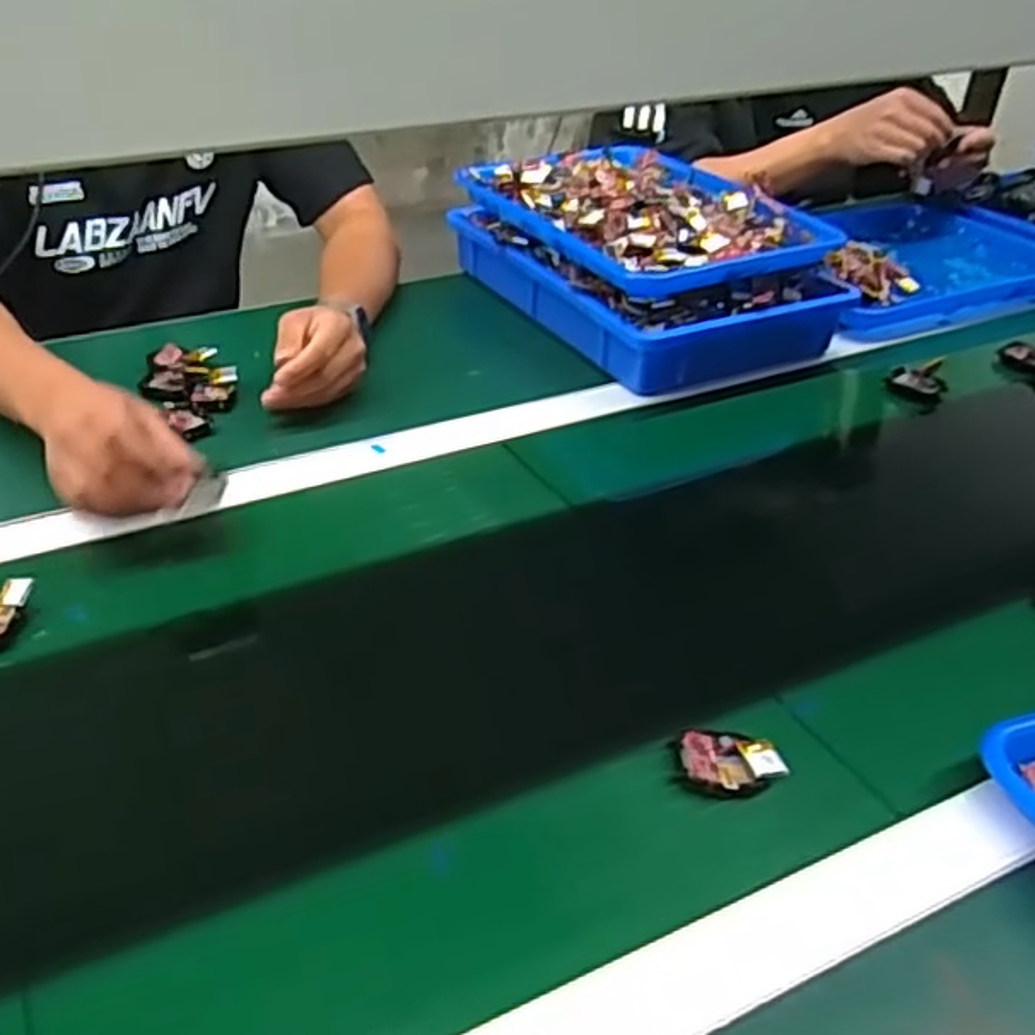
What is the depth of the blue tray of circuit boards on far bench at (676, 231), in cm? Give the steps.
Endpoints: (459, 178), (844, 243)
Real size ≈ 38.3 cm
Apparent size = √((844 - 459)² + (243 - 178)²) = 390 px
Focal length ≈ 970 px
Distance = focal length × real size / apparent size = 970 × 38.3 / 390 = 95.3 cm
